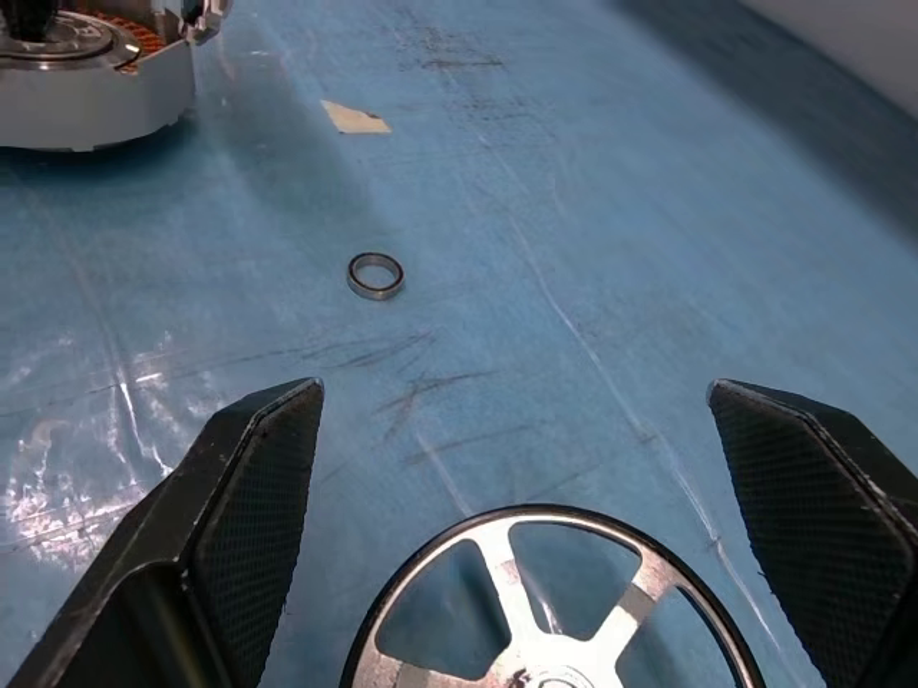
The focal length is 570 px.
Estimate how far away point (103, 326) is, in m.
0.166
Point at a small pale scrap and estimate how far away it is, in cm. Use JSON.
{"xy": [349, 121], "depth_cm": 25.8}
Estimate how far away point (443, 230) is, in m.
0.227
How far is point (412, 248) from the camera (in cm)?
21.6
